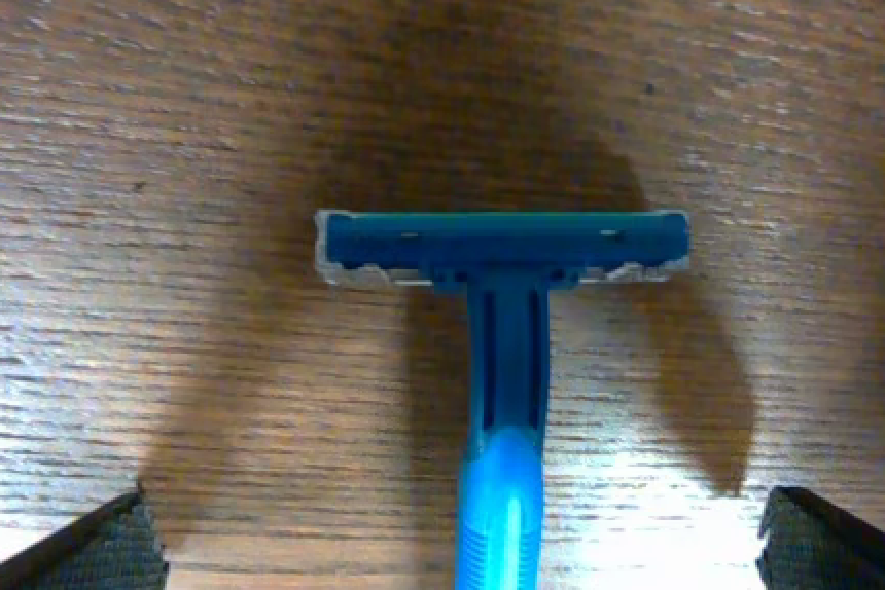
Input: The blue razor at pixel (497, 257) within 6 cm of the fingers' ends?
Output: Yes
